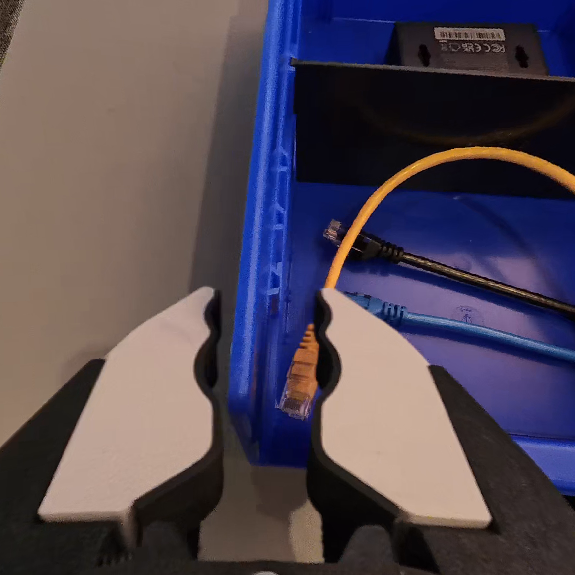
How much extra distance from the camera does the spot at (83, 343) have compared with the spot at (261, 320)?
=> 79mm
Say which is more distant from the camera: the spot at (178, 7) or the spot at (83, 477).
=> The spot at (178, 7)
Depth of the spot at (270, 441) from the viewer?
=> 133mm
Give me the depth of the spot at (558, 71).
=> 273mm
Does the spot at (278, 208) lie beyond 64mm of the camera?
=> Yes
